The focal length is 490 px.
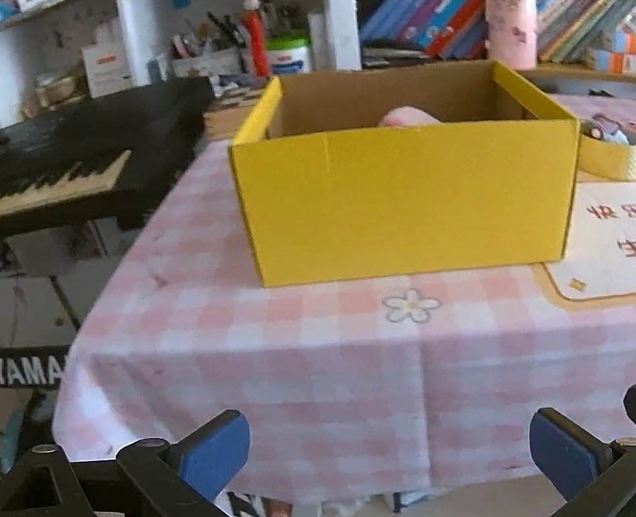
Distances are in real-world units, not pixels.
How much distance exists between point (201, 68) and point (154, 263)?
0.626 m

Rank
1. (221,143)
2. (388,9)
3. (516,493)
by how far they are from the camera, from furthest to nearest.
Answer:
1. (516,493)
2. (388,9)
3. (221,143)

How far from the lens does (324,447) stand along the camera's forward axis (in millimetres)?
372

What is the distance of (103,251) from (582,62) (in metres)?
1.110

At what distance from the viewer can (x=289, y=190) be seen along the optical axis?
0.322 metres

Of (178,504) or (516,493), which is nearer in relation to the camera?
(178,504)

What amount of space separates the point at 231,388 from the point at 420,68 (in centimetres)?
35.4

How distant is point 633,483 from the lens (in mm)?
65

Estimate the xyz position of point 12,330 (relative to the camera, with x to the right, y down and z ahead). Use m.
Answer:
(-0.927, 0.191, 1.237)

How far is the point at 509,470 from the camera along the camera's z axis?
1.242 ft

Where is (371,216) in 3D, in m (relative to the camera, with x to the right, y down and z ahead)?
(0.036, -0.029, 0.330)

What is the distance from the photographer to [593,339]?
290mm

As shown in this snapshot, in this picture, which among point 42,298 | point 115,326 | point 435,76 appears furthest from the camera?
point 42,298

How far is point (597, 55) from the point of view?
2.377ft

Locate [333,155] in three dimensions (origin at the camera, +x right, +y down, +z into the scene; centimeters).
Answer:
(0.9, -6.6, 30.6)

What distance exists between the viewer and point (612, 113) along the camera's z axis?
0.644m

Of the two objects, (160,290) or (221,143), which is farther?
(221,143)

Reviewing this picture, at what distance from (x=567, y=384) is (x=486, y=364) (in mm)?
72

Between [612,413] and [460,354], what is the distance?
158 mm

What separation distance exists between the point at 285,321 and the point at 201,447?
22.9 centimetres

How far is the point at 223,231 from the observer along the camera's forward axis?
455mm

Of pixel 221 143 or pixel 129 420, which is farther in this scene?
pixel 221 143

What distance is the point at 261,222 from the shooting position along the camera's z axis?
0.337 metres
